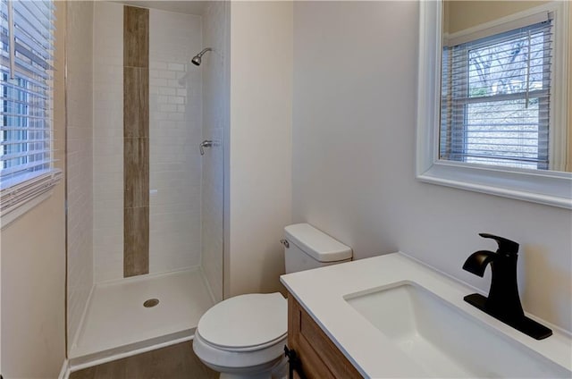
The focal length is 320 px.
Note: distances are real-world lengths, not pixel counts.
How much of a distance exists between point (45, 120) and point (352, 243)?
4.66 feet

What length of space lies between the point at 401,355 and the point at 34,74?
1521mm

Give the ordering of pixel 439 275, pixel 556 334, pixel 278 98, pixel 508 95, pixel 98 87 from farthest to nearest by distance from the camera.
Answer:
pixel 98 87 → pixel 278 98 → pixel 439 275 → pixel 508 95 → pixel 556 334

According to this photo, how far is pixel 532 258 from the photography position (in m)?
0.78

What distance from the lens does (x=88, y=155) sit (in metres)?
2.43

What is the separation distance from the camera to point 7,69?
98 centimetres

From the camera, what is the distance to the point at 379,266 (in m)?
1.09

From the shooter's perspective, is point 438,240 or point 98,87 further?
point 98,87

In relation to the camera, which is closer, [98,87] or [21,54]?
[21,54]

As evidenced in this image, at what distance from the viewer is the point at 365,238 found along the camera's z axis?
1.36m

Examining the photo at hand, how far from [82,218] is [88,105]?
0.85 metres

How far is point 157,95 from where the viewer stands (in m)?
2.74

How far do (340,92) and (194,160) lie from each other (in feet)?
5.91

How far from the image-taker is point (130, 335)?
1993mm

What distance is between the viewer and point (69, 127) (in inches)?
70.7

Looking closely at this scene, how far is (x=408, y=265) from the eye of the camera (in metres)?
1.10

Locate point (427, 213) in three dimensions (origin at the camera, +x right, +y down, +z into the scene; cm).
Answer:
(47, 8, 107)

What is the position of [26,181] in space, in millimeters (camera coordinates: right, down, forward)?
(-859, -28, 1058)

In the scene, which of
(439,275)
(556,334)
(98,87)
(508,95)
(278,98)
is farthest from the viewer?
(98,87)

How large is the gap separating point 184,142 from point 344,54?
1844 millimetres

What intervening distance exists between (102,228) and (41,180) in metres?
1.65

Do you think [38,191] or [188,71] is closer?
[38,191]

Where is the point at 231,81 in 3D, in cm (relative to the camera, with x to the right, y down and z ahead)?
(-30, -60, 179)
